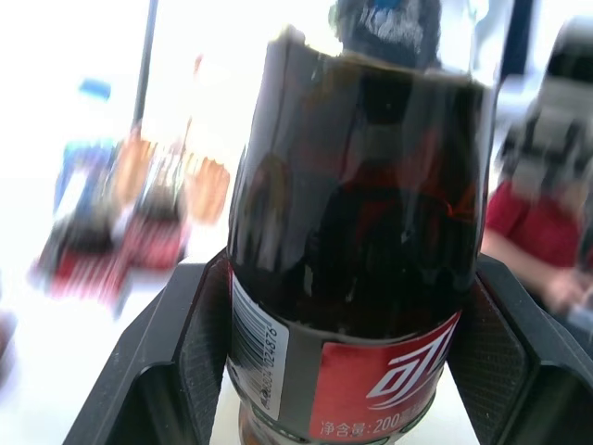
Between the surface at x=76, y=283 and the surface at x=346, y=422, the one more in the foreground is the surface at x=346, y=422.
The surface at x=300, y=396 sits 6.7cm from the camera.
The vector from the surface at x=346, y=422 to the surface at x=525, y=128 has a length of 26.1cm.
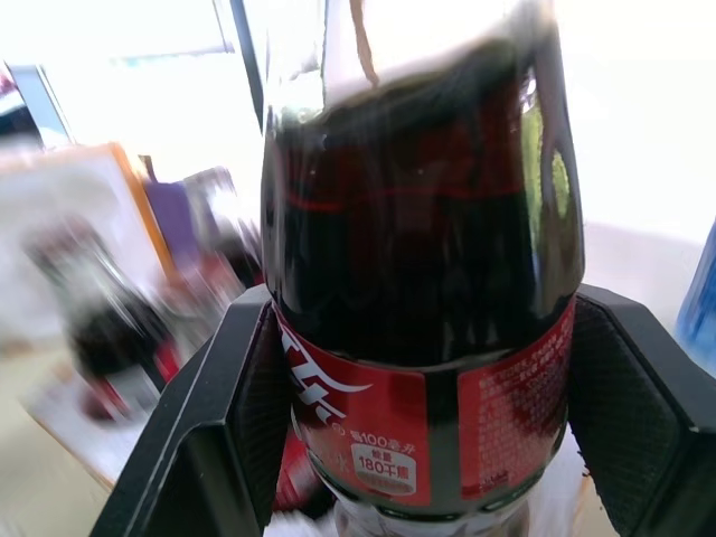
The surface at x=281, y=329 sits 7.1cm from the camera.
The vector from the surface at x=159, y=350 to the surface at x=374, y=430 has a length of 20.1cm.
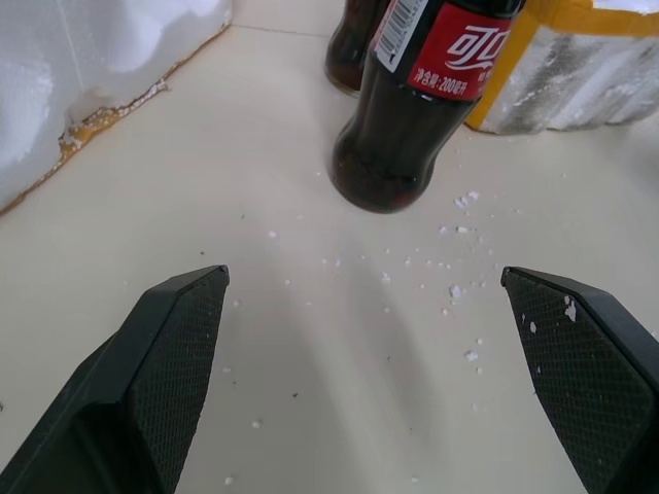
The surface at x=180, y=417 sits 7.2cm from the camera.
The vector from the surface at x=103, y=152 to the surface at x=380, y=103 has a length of 14.0cm.
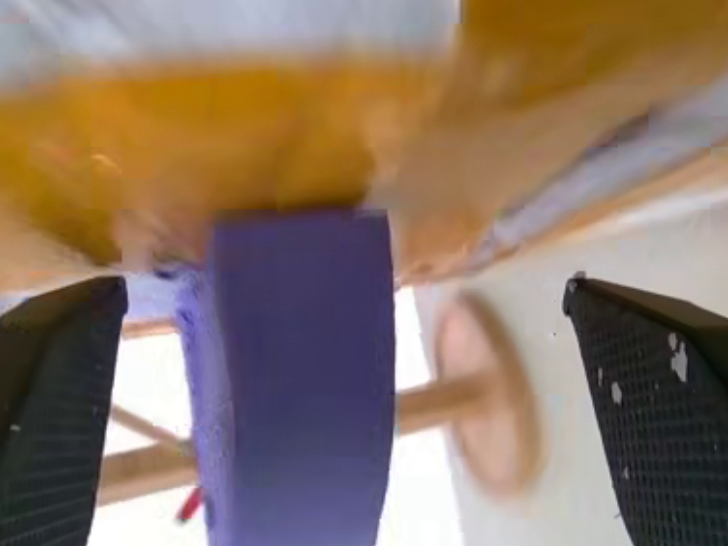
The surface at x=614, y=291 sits 9.8cm from the camera.
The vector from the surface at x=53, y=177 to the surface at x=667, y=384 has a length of 6.8cm.
